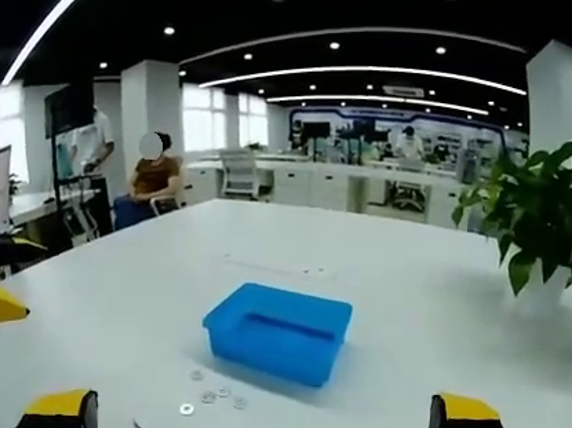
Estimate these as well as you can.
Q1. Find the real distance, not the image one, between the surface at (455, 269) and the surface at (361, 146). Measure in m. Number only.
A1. 4.49

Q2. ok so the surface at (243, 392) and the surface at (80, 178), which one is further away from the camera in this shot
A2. surface at (80, 178)

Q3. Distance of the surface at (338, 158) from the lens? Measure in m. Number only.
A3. 4.91

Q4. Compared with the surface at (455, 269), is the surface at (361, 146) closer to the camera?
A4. No

